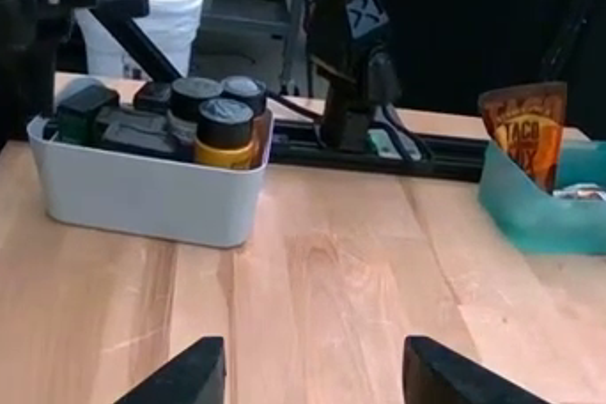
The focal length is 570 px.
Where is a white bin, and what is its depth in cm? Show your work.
Position in the image: (119, 192)
Opposite edges: (40, 176), (259, 191)
Apparent size = √((259 - 40)² + (191 - 176)²) = 220 px
Actual size ≈ 17.2 cm
Distance = focal length × actual size / apparent size = 570 × 17.2 / 220 = 44.6 cm
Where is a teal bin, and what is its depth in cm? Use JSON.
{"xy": [596, 227], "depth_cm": 54.7}
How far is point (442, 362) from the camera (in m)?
0.09
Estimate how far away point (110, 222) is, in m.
0.47
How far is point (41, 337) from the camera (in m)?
0.39
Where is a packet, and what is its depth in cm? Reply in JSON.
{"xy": [525, 107], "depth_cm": 55.7}
